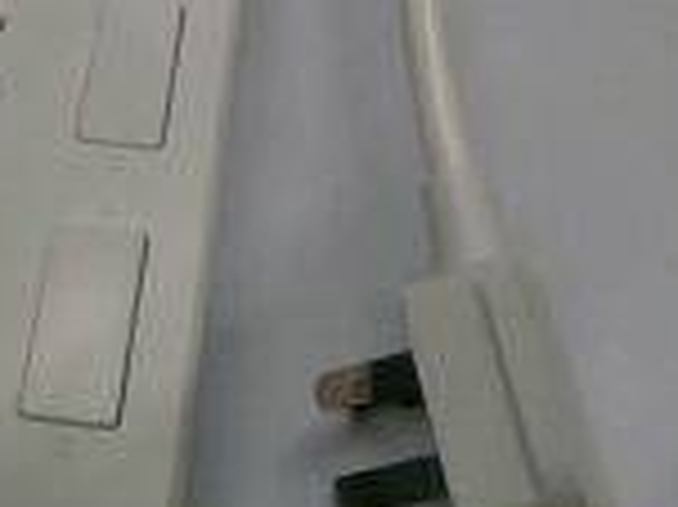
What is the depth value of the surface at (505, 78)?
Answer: 19.9 centimeters
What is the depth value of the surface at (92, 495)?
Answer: 12.6 centimeters
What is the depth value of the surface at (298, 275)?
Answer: 17.3 centimeters
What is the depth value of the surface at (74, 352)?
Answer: 13.3 centimeters
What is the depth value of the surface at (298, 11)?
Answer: 19.9 centimeters
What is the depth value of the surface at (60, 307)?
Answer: 13.6 centimeters
